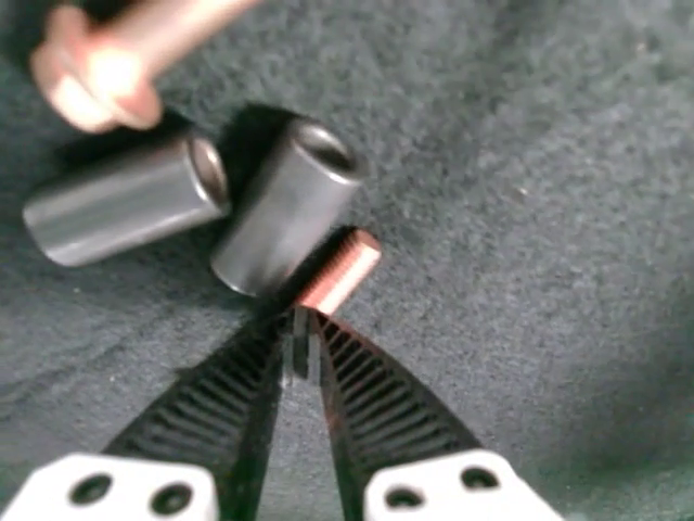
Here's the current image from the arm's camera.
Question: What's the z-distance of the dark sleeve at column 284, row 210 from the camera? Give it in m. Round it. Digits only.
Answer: 0.09

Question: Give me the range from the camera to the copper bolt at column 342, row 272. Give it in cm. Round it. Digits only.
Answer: 11

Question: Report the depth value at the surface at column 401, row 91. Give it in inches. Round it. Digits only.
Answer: 3

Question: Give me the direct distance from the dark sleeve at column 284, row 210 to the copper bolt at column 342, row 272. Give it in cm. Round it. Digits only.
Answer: 3

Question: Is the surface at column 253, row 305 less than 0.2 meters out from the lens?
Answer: yes

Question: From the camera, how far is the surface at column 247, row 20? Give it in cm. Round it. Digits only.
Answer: 8

